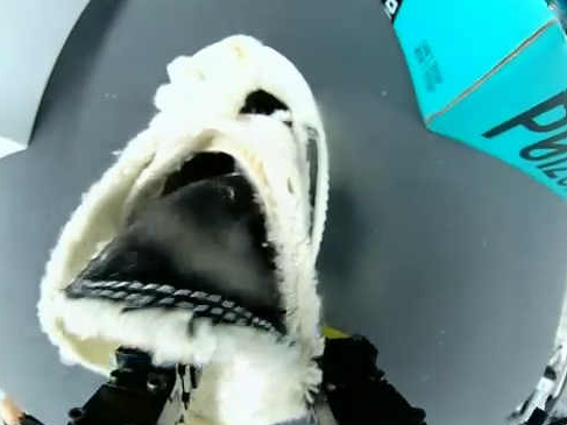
Measured from the camera, the spot at [456, 165] is 17.4 cm away.
The distance between the lens and the spot at [156, 71] is 16.2 cm.
Measured from the camera, the spot at [325, 25] is 17.9 cm away.
From the lens, the spot at [353, 278] is about 15.7 cm away.
The depth of the spot at [436, 290] is 16.0 cm.
